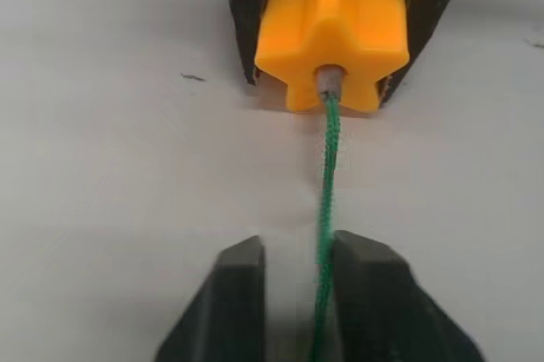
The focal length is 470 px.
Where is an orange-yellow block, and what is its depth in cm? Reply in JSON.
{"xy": [335, 10], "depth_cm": 9.5}
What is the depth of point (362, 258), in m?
0.080
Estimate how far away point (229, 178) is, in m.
0.112
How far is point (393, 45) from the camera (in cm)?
9.9
